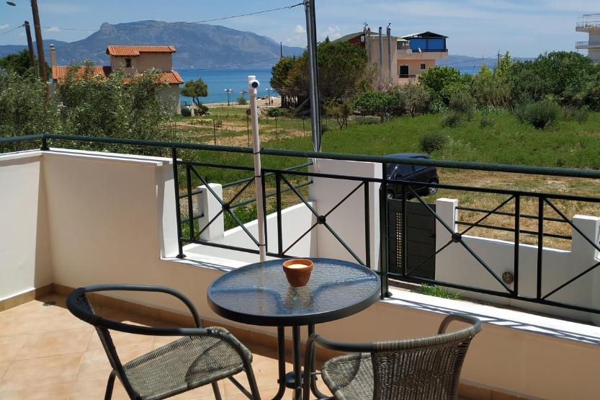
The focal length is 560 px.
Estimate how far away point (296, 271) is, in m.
2.029
